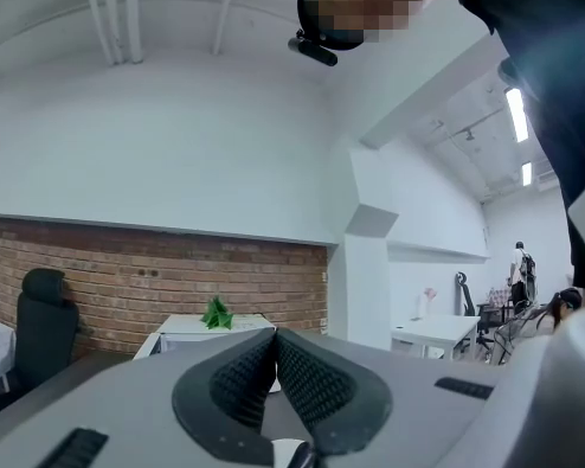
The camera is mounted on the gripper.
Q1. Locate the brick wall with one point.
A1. (135, 297)

